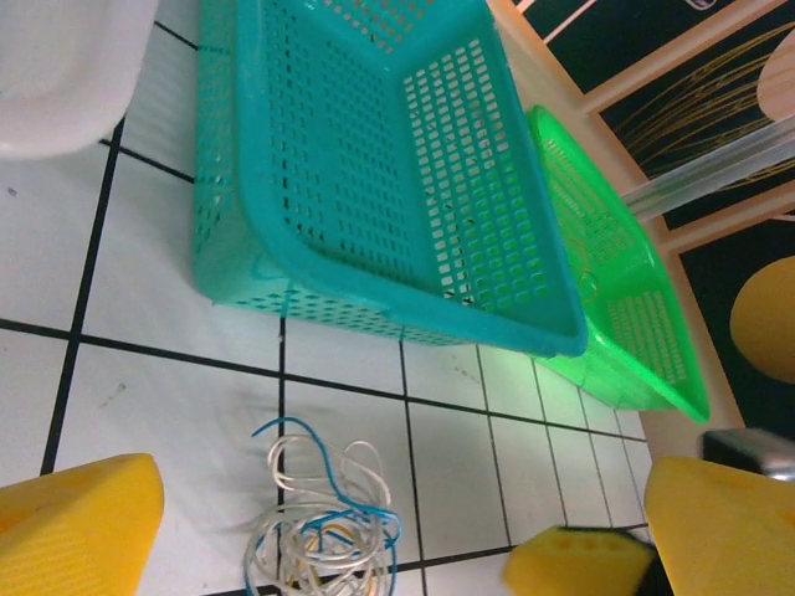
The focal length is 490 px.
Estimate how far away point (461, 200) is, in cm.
39.9
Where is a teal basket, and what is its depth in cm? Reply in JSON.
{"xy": [374, 199], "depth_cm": 38.2}
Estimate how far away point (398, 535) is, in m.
0.274
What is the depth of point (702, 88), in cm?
62.9
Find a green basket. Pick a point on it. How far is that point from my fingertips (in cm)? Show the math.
Where the fingertips would meet: pixel (402, 479), depth: about 9.4 cm
Green basket: pixel (641, 366), depth: about 42.1 cm
Ahead = object depth - fingertip depth = 42.1 - 9.4 = 32.7 cm
Right of the fingertips: about 21.1 cm
Down from the fingertips: about 2.3 cm
Straight-line distance = sqrt(ahead^2 + right^2 + down^2) = sqrt(32.7^2 + 21.1^2 + 2.3^2) = 39.0 cm
